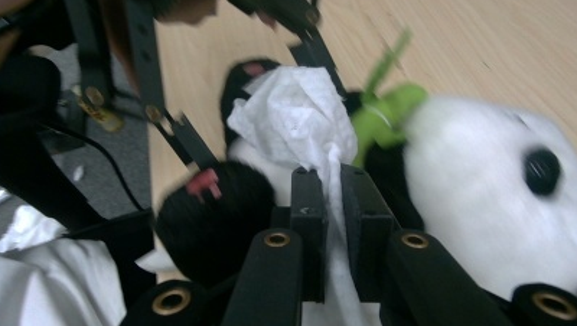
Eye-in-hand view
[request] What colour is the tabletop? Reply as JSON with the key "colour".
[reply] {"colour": "light brown"}
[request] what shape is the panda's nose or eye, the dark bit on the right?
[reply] roughly round
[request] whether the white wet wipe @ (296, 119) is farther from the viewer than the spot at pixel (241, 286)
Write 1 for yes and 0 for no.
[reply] 1
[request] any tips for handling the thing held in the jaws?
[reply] grip gently, it's thin and may tear
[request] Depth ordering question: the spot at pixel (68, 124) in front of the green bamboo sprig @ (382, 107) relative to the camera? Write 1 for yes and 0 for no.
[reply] 0
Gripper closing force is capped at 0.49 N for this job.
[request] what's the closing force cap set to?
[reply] The closing force is capped at 0.49 N.
